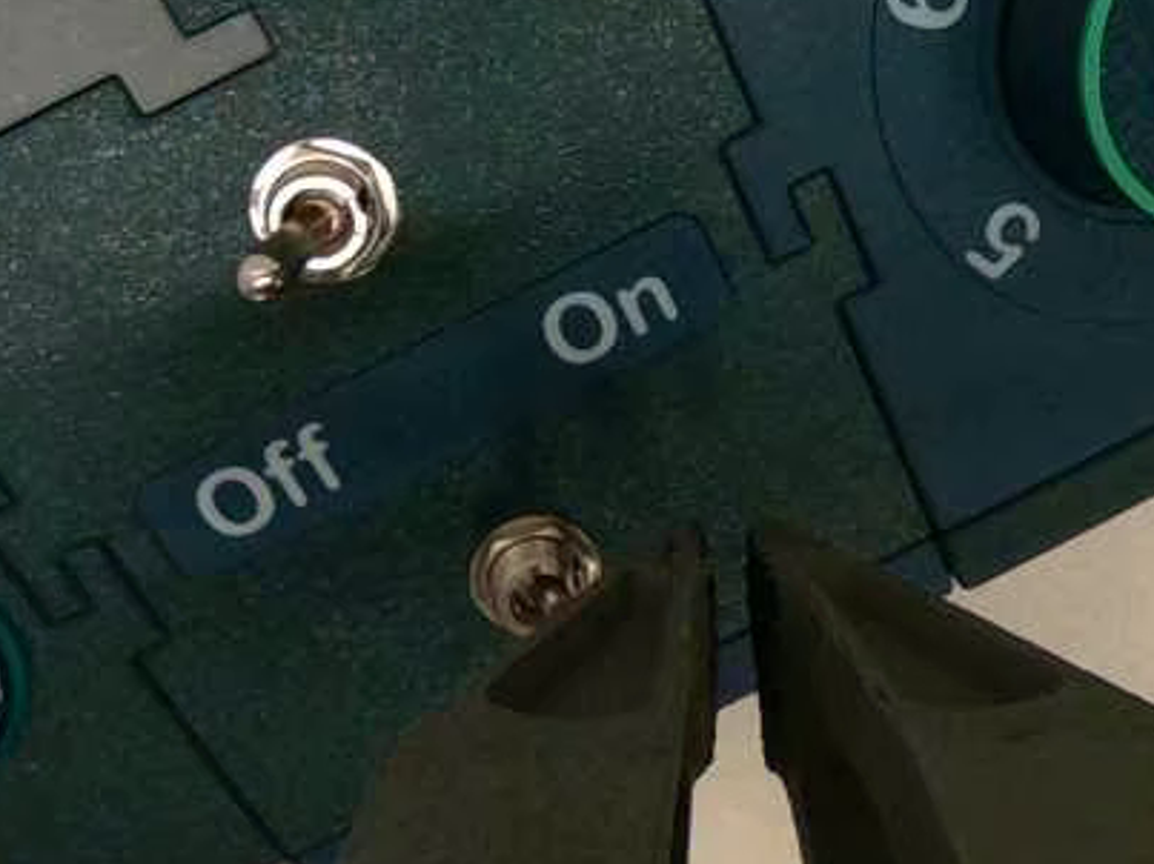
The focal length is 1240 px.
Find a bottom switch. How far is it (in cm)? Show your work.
Pixel: (534, 576)
Opposite edges: (482, 614), (579, 529)
Apparent size = √((579 − 482)² + (614 − 529)²) = 129 px
True size ≈ 1.6 cm
Depth = focal length × true size ÷ apparent size = 1240 × 1.6 ÷ 129 = 15.4 cm
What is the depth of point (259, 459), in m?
0.148
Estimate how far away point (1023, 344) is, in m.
0.160
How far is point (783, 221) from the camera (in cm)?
15.0
